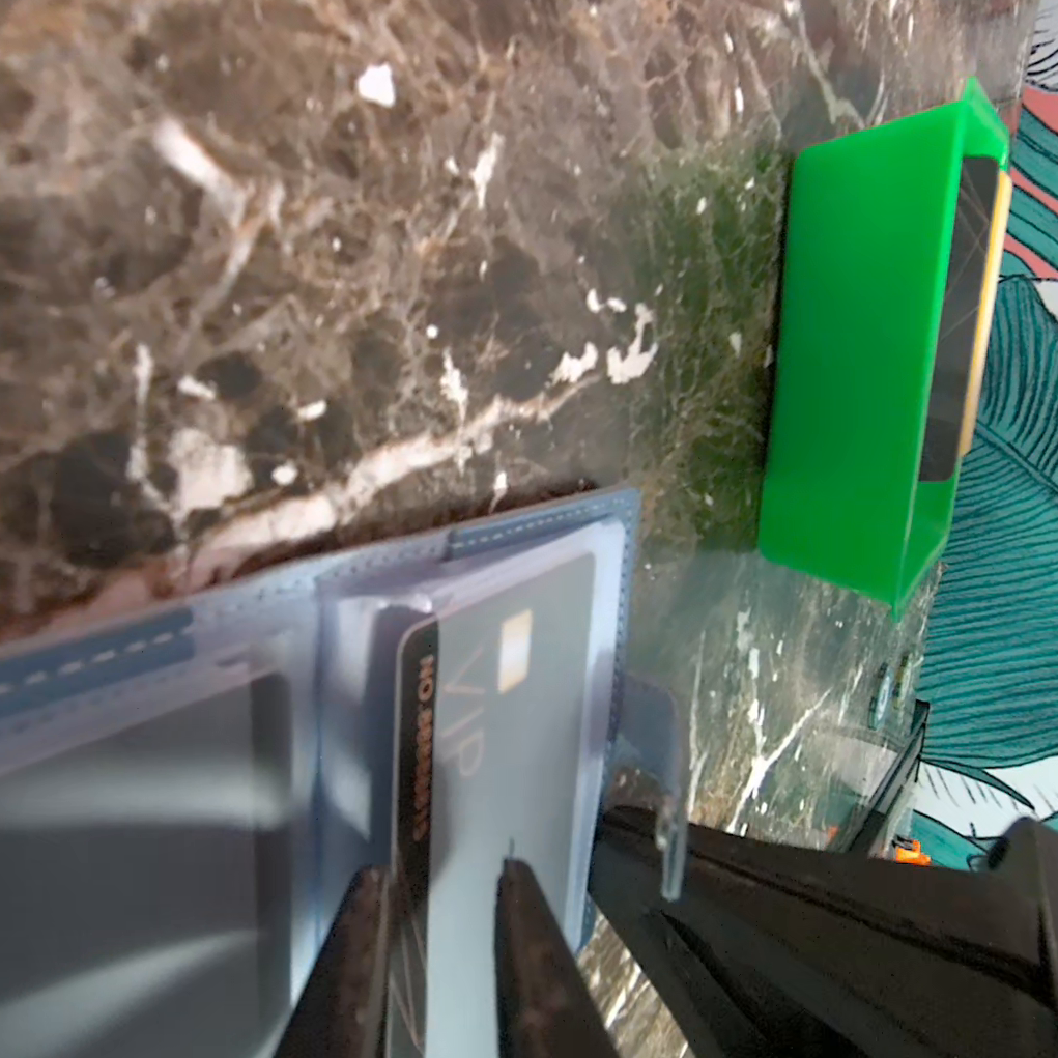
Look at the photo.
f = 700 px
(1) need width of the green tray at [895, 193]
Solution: Close to 6.2 cm.
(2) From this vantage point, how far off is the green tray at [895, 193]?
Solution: That's 17.4 cm.
